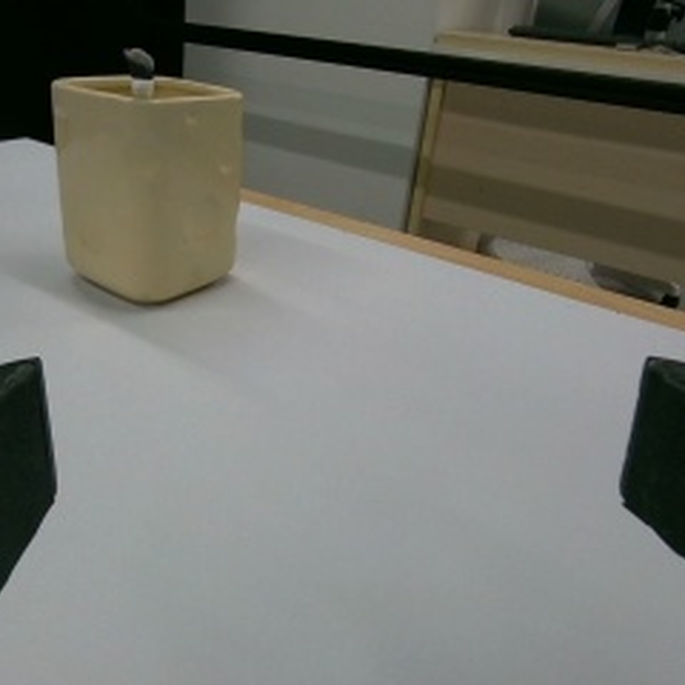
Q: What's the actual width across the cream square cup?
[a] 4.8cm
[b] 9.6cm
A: b
